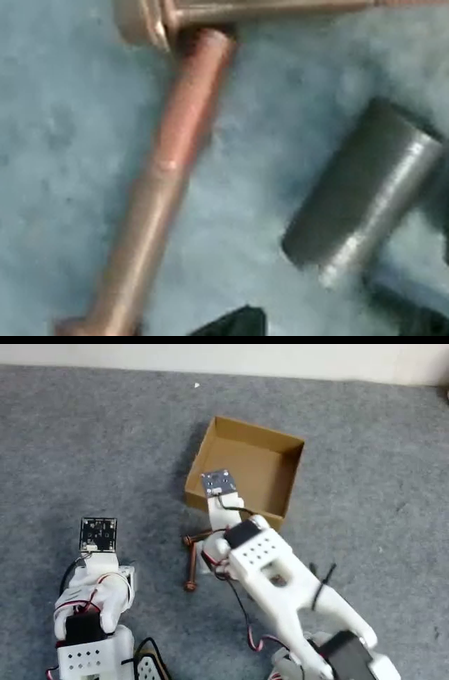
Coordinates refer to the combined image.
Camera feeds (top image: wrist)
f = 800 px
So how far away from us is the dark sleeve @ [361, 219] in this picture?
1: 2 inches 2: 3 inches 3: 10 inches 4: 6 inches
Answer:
4
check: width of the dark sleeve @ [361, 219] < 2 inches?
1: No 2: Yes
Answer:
2
